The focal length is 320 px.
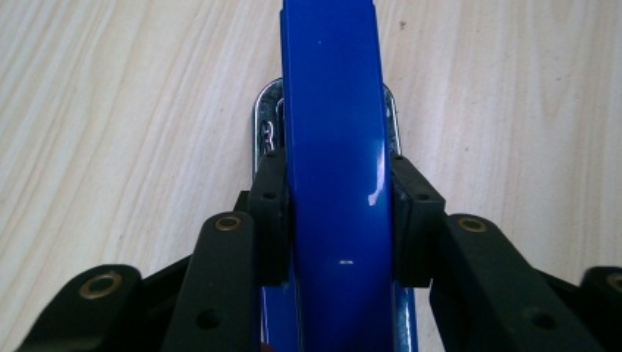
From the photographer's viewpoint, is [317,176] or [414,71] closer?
[317,176]

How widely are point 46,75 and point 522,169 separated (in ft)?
0.70

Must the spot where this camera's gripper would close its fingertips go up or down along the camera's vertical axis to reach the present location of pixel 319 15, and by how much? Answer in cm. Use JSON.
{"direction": "up", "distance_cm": 4.6}

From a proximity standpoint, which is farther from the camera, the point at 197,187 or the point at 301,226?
the point at 197,187

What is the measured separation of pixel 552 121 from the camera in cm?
13.1

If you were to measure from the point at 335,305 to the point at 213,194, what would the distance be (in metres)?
0.07

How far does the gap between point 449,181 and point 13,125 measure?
0.621 feet

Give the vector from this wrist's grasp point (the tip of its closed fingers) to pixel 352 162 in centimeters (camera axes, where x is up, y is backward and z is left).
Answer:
(0.6, 2.9, -0.1)

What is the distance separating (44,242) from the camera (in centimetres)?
12.7

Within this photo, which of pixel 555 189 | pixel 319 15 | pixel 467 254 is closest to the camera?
pixel 467 254

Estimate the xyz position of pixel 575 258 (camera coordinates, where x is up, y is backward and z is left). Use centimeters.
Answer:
(-3.1, -11.8, -9.9)

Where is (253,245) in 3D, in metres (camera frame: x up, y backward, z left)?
(-0.014, -0.066, 0.012)

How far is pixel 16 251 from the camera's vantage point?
127mm

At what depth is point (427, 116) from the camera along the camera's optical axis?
13.3 centimetres

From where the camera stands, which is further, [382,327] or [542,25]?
[542,25]

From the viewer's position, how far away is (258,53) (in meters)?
0.14

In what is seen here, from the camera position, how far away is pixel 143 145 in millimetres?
136

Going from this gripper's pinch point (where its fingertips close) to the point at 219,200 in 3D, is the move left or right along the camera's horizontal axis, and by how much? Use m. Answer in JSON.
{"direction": "left", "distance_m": 0.047}

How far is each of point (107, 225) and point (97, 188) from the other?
0.02m

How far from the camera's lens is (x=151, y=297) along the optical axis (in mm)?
65

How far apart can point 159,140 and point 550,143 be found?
16.3 cm

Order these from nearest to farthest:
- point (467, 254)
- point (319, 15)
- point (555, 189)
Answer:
point (467, 254)
point (319, 15)
point (555, 189)

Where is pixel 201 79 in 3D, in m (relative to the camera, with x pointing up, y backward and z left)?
(0.043, -0.142, 0.049)

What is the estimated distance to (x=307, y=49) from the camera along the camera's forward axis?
0.09 metres

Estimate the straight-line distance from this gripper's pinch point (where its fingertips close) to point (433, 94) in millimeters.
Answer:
61

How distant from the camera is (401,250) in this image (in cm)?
8.1

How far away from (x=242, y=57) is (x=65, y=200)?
96 millimetres
